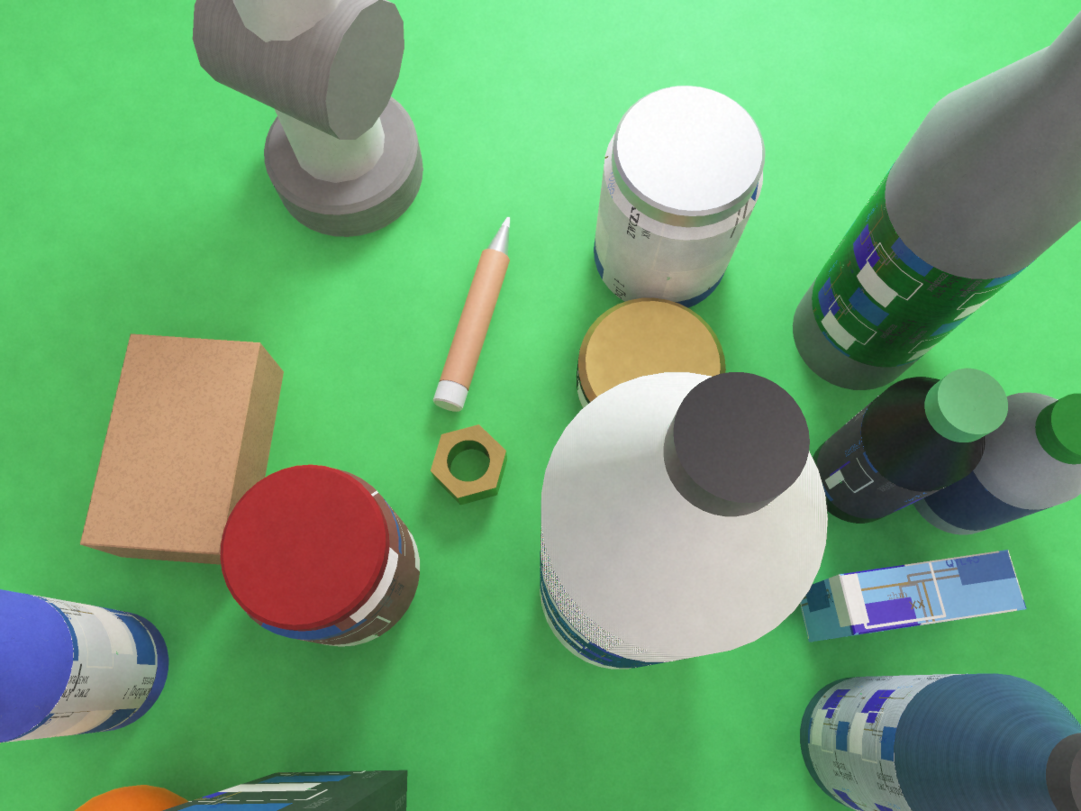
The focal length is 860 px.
Q: Depth-wise, how much farther is the spot at pixel (78, 70) than the jar located at (676, 194) in cm? Reply in plain English.
A: The gap is 16.3 centimeters.
Q: how far the spot at pixel (473, 620) from the jar located at (676, 194)
Use cm. Reply in plain English.
A: Somewhere around 25.5 centimeters.
Q: What depth does the camera see the spot at pixel (473, 620) at in cm? Reply in plain English.
A: The spot at pixel (473, 620) sits about 47.8 centimeters away.
Q: checking depth order, the spot at pixel (296, 153) or the bottle located at (1015, 468) nearer the camera? Reply in plain English.
A: Pretty sure it's the bottle located at (1015, 468).
Q: Can you tell how much farther the camera is from the spot at pixel (802, 195) than from the spot at pixel (929, 382) in cm? Reply in plain English.
A: It's 16.5 centimeters deeper.
Q: i need the depth for the spot at pixel (991, 301)
Use cm. Reply in plain English.
A: 54.0 centimeters or so.
